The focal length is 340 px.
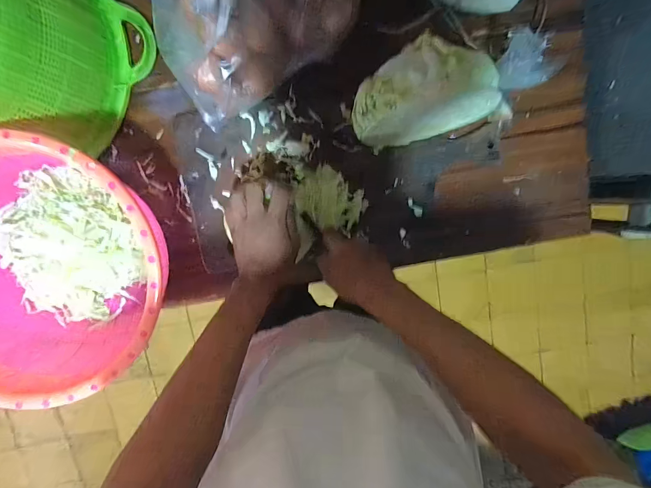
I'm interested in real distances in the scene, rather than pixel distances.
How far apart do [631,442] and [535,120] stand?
153.6 centimetres

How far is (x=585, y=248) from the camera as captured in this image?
1.288 meters

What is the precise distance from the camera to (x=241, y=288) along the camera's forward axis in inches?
15.95

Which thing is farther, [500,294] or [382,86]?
[500,294]

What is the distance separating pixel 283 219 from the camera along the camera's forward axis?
0.420 metres

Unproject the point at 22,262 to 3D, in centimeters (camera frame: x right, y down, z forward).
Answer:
(-44.4, 2.7, 49.3)

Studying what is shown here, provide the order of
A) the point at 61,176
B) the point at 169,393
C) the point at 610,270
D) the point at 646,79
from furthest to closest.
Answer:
the point at 610,270 > the point at 646,79 > the point at 61,176 > the point at 169,393

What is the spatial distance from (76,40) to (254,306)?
40.0 centimetres

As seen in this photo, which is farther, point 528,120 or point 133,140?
point 528,120

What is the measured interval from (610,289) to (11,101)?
169.5 cm

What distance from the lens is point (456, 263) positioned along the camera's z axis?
4.161 ft

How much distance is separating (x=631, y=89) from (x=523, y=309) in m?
0.915

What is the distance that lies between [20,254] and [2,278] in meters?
0.042

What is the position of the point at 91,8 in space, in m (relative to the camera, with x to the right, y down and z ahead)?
(-0.310, -0.313, 0.446)

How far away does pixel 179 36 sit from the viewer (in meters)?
0.383

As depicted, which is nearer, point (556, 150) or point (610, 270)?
point (556, 150)

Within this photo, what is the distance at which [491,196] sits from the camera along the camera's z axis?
0.550 m

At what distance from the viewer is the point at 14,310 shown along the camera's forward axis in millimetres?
496

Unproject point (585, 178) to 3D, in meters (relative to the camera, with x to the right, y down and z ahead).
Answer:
(0.422, -0.106, 0.546)

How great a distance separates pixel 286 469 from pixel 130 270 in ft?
1.354

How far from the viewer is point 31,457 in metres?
1.323

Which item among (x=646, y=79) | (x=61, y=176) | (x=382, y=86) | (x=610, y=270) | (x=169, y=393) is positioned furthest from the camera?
(x=610, y=270)

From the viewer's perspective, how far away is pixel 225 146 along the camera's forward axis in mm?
504
